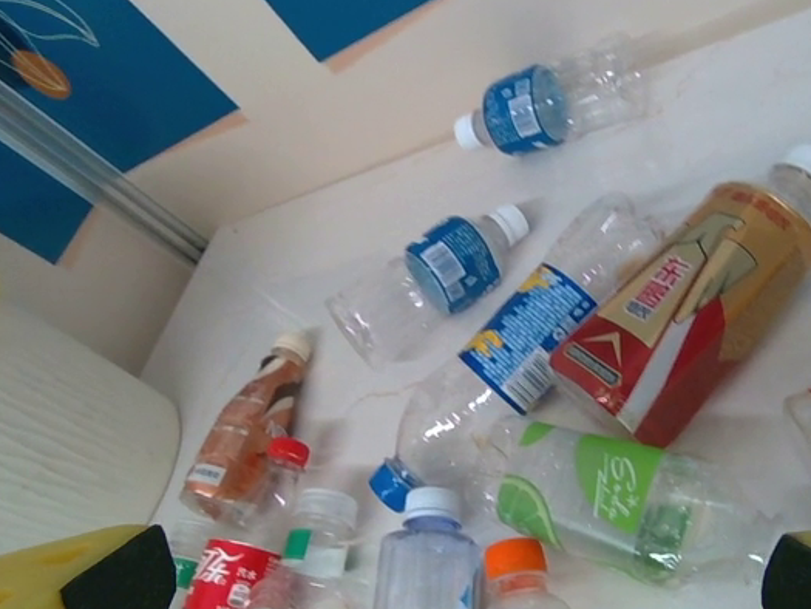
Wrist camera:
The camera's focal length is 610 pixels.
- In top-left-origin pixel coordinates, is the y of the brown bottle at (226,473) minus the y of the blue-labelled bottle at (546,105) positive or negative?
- positive
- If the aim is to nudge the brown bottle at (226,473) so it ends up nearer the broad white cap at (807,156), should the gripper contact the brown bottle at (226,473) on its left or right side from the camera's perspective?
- left
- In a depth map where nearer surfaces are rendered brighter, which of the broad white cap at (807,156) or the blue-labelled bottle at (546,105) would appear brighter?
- the broad white cap
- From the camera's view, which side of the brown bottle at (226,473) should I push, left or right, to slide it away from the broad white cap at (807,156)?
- right
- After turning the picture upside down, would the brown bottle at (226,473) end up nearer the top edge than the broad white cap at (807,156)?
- yes
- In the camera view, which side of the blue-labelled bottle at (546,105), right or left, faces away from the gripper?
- right
